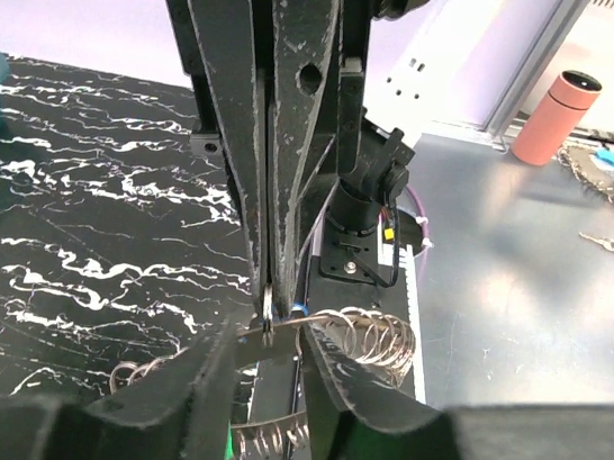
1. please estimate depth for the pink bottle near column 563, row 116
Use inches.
25.8 inches from the camera.
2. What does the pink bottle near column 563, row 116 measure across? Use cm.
About 6.1 centimeters, judging by the image.
